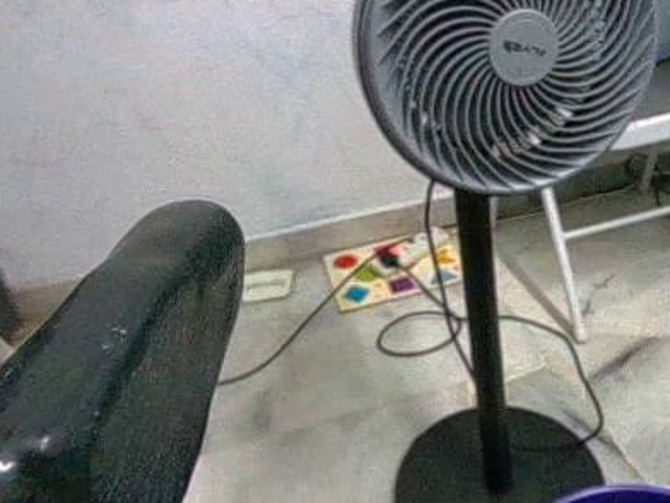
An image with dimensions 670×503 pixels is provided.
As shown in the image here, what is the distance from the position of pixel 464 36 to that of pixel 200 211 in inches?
19.35

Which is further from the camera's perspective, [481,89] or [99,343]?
[481,89]

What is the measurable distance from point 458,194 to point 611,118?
19.3 centimetres

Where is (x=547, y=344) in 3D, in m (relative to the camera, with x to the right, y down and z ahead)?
(0.360, 0.159, 1.151)

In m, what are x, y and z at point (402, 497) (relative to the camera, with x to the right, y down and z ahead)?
(0.092, 0.328, 0.943)

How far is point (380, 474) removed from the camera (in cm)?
100.4

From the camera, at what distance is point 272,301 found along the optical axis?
1.38 m

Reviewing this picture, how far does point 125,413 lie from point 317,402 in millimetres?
1097

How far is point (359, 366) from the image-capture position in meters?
1.19

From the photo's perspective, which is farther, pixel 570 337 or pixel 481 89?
pixel 570 337

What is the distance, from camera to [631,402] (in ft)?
3.38

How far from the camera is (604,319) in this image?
3.893ft

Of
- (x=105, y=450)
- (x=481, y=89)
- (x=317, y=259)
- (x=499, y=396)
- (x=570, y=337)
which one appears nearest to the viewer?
(x=105, y=450)

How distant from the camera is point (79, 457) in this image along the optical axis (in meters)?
0.06

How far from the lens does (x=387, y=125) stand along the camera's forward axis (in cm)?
56.2

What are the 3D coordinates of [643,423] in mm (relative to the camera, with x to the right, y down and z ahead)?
(456, 256, 994)

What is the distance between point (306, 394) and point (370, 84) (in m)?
0.71

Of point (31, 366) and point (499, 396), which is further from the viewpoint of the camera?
point (499, 396)

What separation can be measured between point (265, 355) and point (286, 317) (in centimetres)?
10.2

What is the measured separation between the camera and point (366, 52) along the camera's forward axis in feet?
1.76

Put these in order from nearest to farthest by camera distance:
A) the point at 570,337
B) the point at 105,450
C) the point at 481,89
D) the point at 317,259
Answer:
the point at 105,450
the point at 481,89
the point at 570,337
the point at 317,259

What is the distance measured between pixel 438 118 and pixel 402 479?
0.58 metres

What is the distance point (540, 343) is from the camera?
1.16 meters
